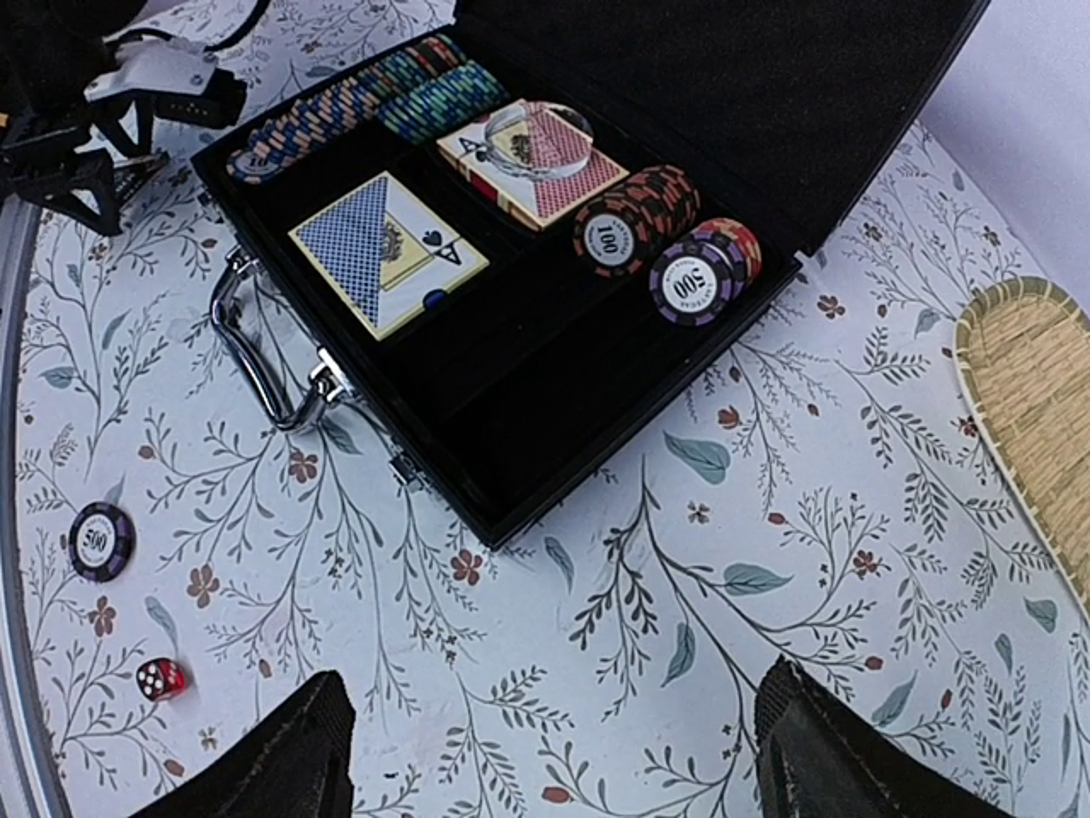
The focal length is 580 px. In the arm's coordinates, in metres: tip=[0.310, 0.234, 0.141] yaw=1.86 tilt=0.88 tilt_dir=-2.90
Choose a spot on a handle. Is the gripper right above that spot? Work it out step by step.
Handle: pixel (331, 384)
Going straight down, the gripper lands at: (537, 678)
Error right in the picture ≈ -0.087 m
Error up in the picture ≈ 0.118 m
Picture right, in the arm's axes = (cos(yaw), sin(yaw)) = (cos(1.86), sin(1.86)) = (-0.285, 0.958)
Picture up, in the arm's axes = (-sin(yaw), cos(yaw)) = (-0.958, -0.285)
Move = error right × picture right + error up × picture up = -0.087 × (-0.285, 0.958) + 0.118 × (-0.958, -0.285) = (-0.088, -0.117) m
Goal = tip + move = (0.310, 0.234) + (-0.088, -0.117) = (0.222, 0.117) m
Distance to move = √((-0.088)² + (-0.117)²) = 0.146 m
Lined up (within 0.02 m)? 0.146 ≥ 0.02, so no
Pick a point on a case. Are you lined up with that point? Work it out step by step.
Case: pixel (780, 101)
Going straight down, the gripper lands at: (537, 678)
Error right in the picture ≈ 0.115 m
Error up in the picture ≈ 0.234 m
Picture right, in the arm's axes = (cos(yaw), sin(yaw)) = (cos(1.86), sin(1.86)) = (-0.285, 0.958)
Picture up, in the arm's axes = (-sin(yaw), cos(yaw)) = (-0.958, -0.285)
Move = error right × picture right + error up × picture up = 0.115 × (-0.285, 0.958) + 0.234 × (-0.958, -0.285) = (-0.257, 0.043) m
Goal = tip + move = (0.310, 0.234) + (-0.257, 0.043) = (0.053, 0.277) m
Distance to move = √((-0.257)² + 0.043²) = 0.261 m
Lined up (within 0.02 m)? 0.261 ≥ 0.02, so no
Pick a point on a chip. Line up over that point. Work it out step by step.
Chip: pixel (104, 535)
Going straight down, the gripper lands at: (537, 678)
Error right in the picture ≈ -0.210 m
Error up in the picture ≈ 0.048 m
Picture right, in the arm's axes = (cos(yaw), sin(yaw)) = (cos(1.86), sin(1.86)) = (-0.285, 0.958)
Picture up, in the arm's axes = (-sin(yaw), cos(yaw)) = (-0.958, -0.285)
Move = error right × picture right + error up × picture up = -0.210 × (-0.285, 0.958) + 0.048 × (-0.958, -0.285) = (0.014, -0.215) m
Goal = tip + move = (0.310, 0.234) + (0.014, -0.215) = (0.324, 0.019) m
Distance to move = √(0.014² + (-0.215)²) = 0.215 m
Lined up to begin with (within 0.02 m)? 0.215 ≥ 0.02, so no
